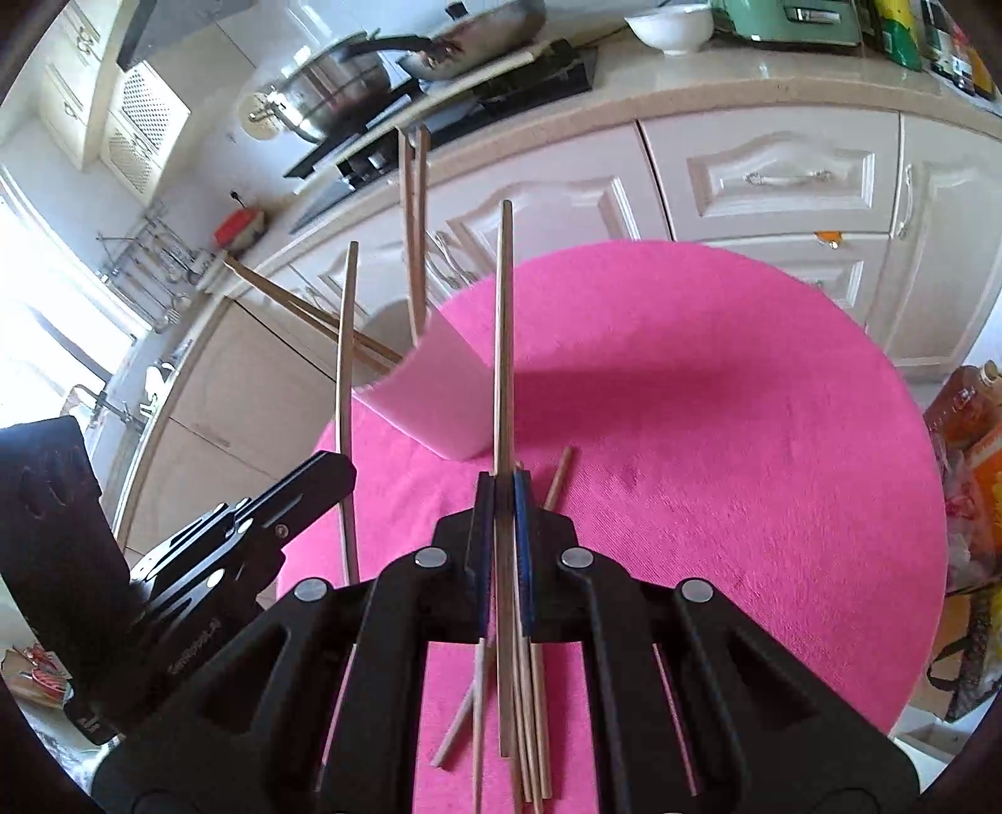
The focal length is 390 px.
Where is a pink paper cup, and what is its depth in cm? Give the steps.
Location: (436, 397)
Opposite edges: (396, 427), (462, 336)
Size in pixels = sqrt((462 - 396)^2 + (427 - 336)^2) = 112 px
Real size: about 7.6 cm
Distance from the camera = focal length * real size / size in pixels = 390 * 7.6 / 112 = 26.5 cm
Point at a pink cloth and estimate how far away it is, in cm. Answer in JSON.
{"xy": [756, 453], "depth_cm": 19.4}
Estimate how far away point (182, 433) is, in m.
0.84
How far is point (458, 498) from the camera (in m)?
0.28
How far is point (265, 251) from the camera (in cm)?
90.7
